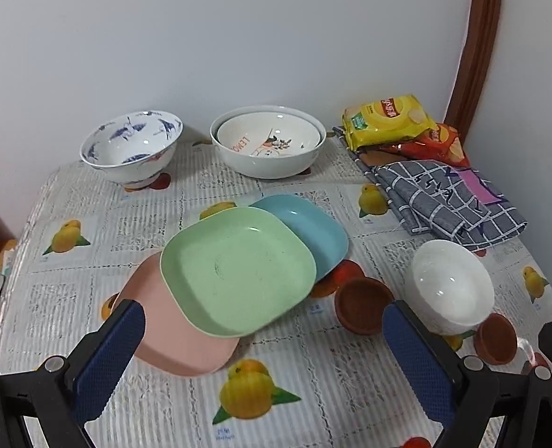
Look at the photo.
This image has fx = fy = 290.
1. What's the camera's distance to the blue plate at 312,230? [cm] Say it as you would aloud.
thirty-nine centimetres
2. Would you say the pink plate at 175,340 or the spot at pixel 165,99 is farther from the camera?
the spot at pixel 165,99
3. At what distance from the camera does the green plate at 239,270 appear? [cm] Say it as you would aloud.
thirty-one centimetres
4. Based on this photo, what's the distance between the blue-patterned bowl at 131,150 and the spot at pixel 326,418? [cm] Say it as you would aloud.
fifty-two centimetres
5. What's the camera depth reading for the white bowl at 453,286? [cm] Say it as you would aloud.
thirty-two centimetres
